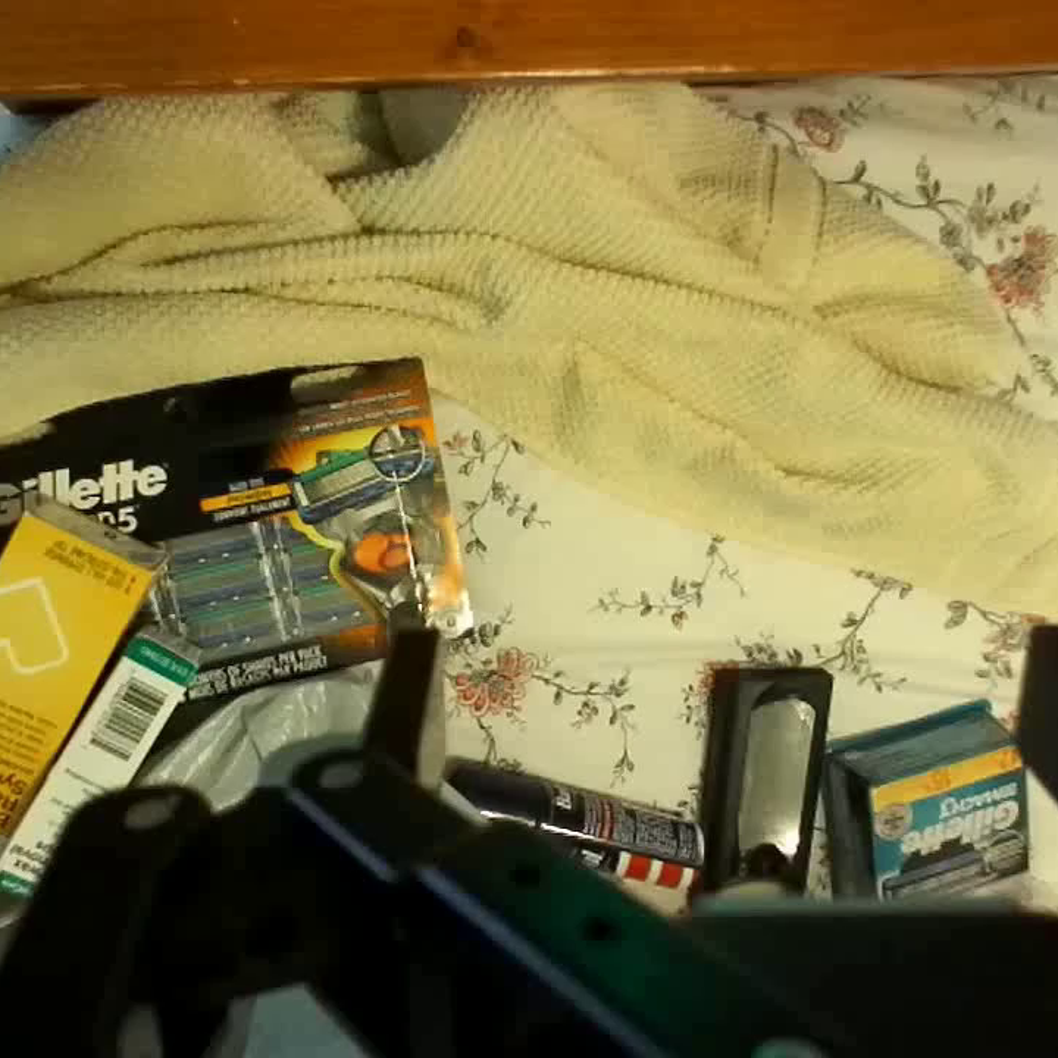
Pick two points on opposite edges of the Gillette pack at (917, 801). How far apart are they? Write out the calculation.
Real size ≈ 10.5 cm
Edges: (827, 809), (1026, 792)
Size in pixels = √((1026 − 827)² + (809 − 792)²) = 200 px
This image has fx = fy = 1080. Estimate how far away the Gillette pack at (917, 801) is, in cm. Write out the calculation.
Distance = focal length × real size ÷ size in pixels = 1080 × 10.5 ÷ 200 = 56.7 cm
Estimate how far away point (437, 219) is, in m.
0.420
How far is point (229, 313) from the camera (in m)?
0.405
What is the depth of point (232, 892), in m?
0.110
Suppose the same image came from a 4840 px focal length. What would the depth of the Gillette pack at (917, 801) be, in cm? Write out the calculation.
Distance = focal length × real size ÷ size in pixels = 4840 × 10.5 ÷ 200 = 254.1 cm
